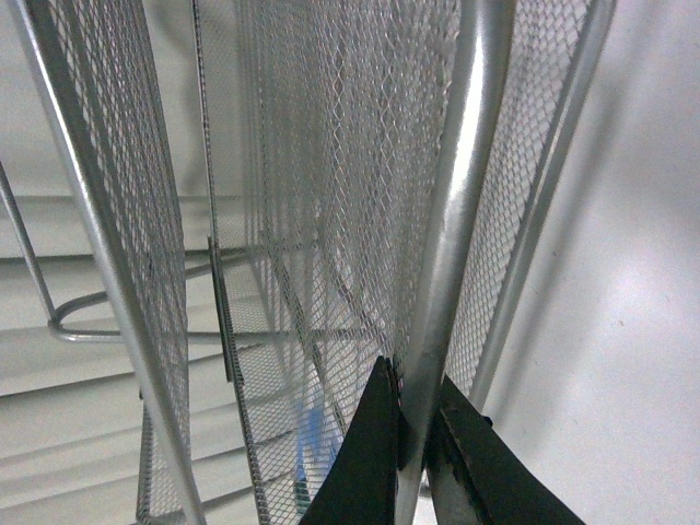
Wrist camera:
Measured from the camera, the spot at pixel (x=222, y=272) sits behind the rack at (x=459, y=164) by 30.7 cm.
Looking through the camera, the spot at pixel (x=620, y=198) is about 15.6 cm away.
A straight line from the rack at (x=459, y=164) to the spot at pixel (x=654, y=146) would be 11.7 cm long.
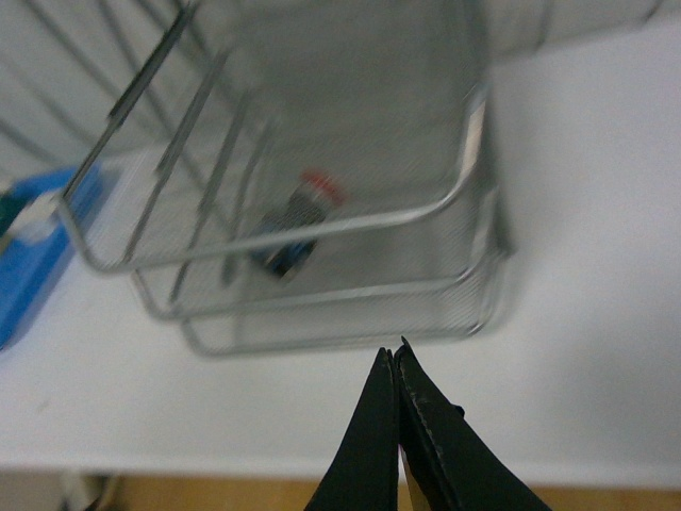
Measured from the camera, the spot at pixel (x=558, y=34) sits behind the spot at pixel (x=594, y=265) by 15.4 cm.
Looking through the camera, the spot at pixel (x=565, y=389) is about 28.4 cm away.
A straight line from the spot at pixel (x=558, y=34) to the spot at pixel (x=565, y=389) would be 41.1 cm long.
